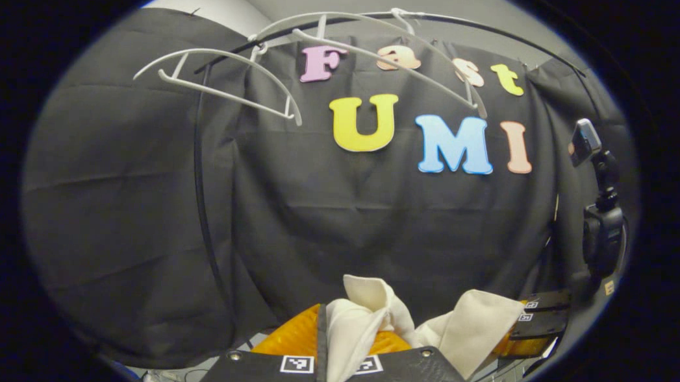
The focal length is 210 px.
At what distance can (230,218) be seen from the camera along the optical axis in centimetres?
94.2

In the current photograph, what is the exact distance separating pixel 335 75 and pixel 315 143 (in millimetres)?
461

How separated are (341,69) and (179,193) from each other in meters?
1.05

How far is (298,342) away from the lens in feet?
0.26

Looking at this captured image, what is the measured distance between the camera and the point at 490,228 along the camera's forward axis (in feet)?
2.28

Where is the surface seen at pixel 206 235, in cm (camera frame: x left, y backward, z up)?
(32.6, -42.4, -12.1)

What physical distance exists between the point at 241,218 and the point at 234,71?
0.97 metres

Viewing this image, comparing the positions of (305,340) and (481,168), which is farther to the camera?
(481,168)

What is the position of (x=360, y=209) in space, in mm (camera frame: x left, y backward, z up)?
(-87, -853, -88)

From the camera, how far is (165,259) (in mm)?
584

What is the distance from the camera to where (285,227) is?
0.94 metres

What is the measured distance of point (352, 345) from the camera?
7.6 centimetres

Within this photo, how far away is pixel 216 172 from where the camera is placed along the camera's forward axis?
0.88 metres

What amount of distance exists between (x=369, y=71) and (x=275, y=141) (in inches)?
25.44

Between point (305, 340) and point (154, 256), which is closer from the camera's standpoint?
point (305, 340)

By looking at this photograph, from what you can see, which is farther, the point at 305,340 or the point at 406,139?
the point at 406,139

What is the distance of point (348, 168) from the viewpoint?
87.8 cm
